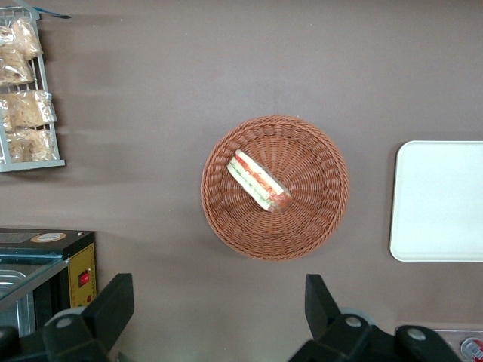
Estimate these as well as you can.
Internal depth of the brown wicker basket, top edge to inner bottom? about 4.5cm
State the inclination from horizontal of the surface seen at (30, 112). about 6 degrees
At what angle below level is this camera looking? about 83 degrees
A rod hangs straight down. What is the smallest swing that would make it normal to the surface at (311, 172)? about 4 degrees
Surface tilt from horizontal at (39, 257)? about 21 degrees
